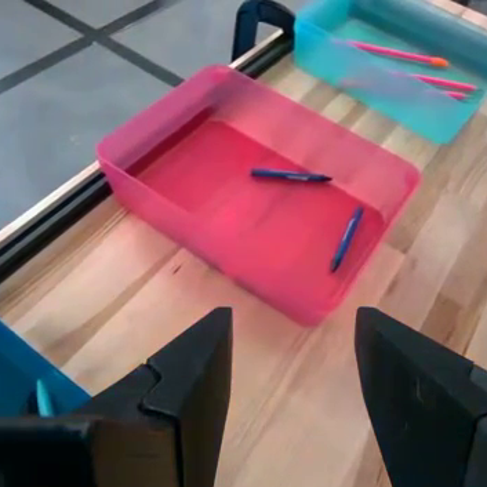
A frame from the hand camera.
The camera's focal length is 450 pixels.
Test item: indicate whether the black pen @ (358, 214) is located left or right of the gripper. Right.
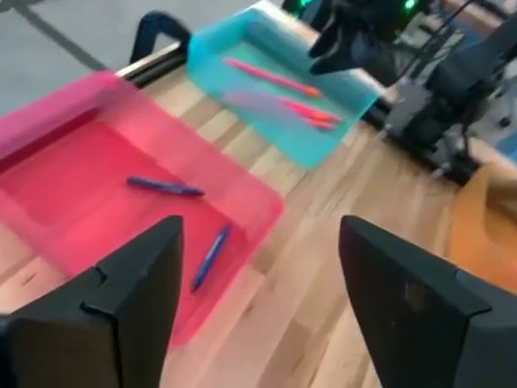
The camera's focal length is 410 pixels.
Test item: indicate whether the pink bin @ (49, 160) is located left or right of the gripper. Left.
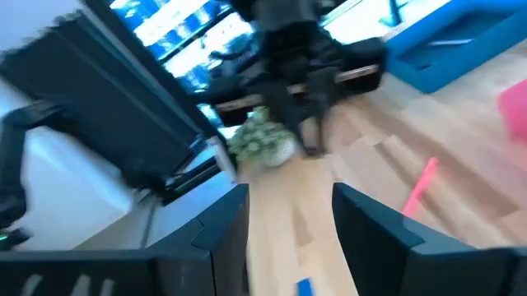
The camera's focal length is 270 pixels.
Test item: indicate whether the pink pencil is located left or right of the gripper. Right.
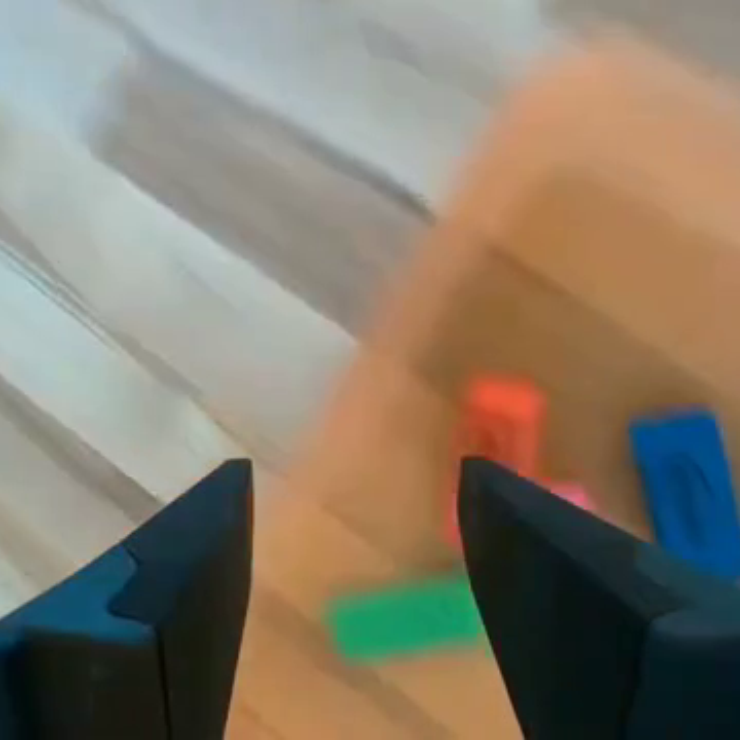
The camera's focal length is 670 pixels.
Test item: indicate whether the blue eraser is located left or right of the gripper. Right.
